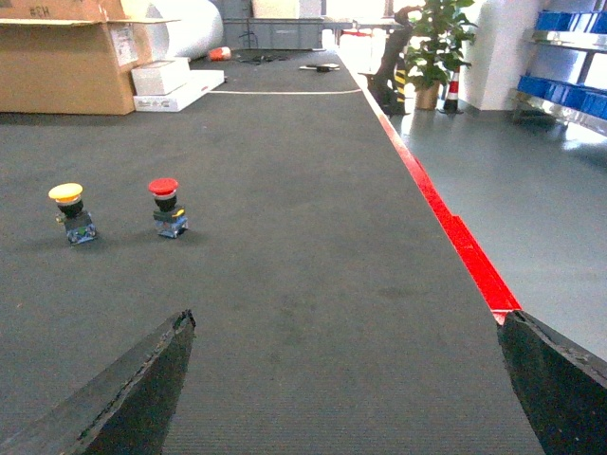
the dark conveyor belt at pixel 346,340 ahead of fingertips along the tool axis: 20.0 cm
the dark conveyor belt at pixel 346,340 sideways distance from gripper: right 2.5 cm
